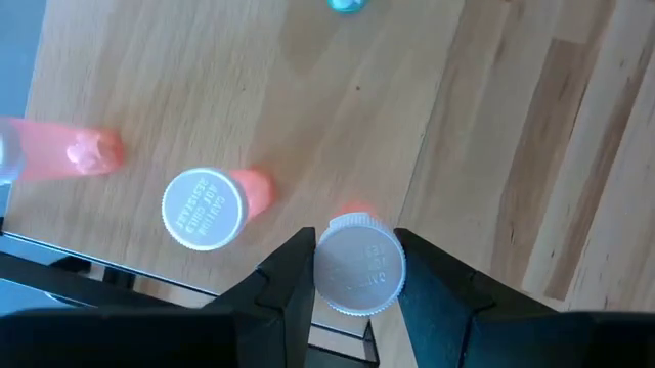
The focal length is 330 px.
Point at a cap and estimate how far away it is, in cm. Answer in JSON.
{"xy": [203, 203], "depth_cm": 10.5}
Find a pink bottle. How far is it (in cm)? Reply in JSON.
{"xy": [48, 149], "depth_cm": 12.8}
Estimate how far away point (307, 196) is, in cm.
16.2
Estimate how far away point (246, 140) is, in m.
0.160
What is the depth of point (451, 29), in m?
0.152
